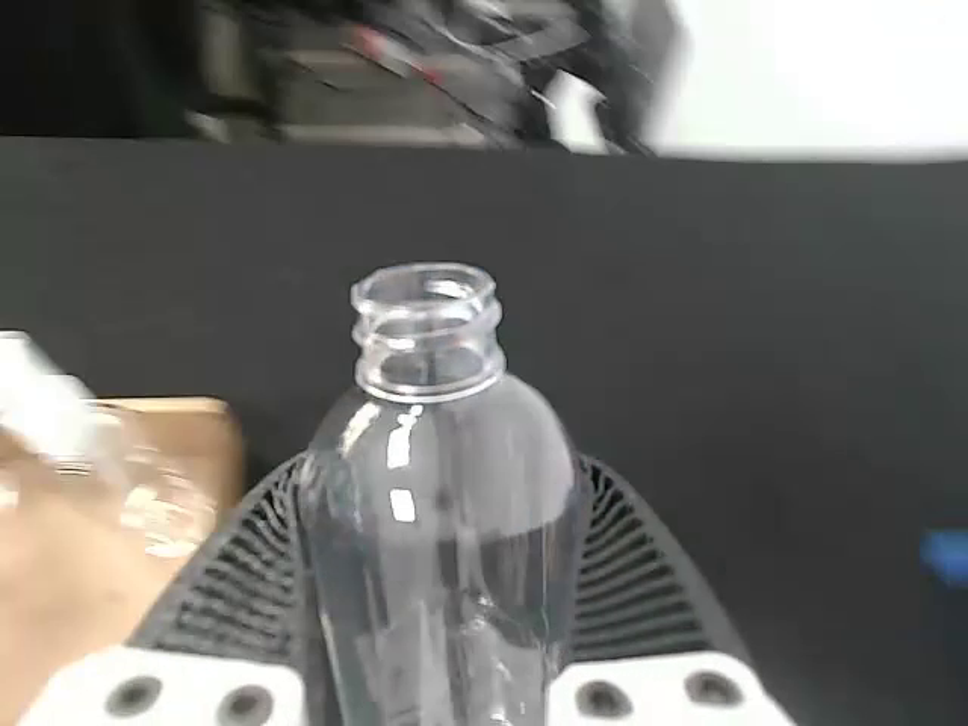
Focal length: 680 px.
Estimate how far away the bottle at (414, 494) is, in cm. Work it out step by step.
Real span ≈ 4.7 cm
Edges: (300, 494), (586, 494)
Span in the image = 586 - 300 = 286 px
Distance from the camera = focal length * real span / span in the image = 680 * 4.7 / 286 = 11.2 cm
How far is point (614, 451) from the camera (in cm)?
36.8
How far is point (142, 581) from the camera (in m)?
0.327
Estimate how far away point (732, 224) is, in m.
0.445
